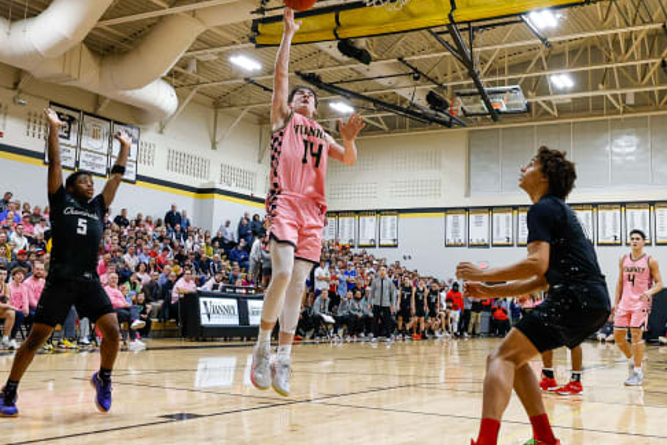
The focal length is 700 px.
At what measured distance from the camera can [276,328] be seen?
1627 cm

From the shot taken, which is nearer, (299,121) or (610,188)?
(299,121)

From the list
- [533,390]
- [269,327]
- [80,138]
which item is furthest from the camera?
[80,138]

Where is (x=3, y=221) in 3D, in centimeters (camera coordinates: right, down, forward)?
(-691, -2, 1466)

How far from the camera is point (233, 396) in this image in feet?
18.8

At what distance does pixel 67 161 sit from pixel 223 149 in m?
7.01

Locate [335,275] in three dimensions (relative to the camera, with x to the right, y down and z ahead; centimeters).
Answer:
(6, 146, 1942)

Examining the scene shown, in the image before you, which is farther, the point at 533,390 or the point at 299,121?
the point at 299,121

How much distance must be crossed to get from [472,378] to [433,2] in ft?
21.3

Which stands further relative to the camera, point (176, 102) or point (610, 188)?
point (610, 188)

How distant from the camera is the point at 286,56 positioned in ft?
15.1

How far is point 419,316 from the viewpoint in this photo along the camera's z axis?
65.9ft

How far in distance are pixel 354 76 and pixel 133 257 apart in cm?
1119

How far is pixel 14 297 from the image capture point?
35.8 ft

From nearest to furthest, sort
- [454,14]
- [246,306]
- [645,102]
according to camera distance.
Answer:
[454,14], [246,306], [645,102]

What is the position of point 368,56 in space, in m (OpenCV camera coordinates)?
(0.87, -4.14, 17.34)

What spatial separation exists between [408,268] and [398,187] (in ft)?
11.1

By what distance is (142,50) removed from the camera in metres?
17.5

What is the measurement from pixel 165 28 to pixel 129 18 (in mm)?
871

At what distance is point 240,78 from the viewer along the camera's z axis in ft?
73.4

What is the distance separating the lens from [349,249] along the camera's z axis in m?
27.4

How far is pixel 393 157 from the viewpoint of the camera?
94.3 feet

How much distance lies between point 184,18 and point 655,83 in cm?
1550
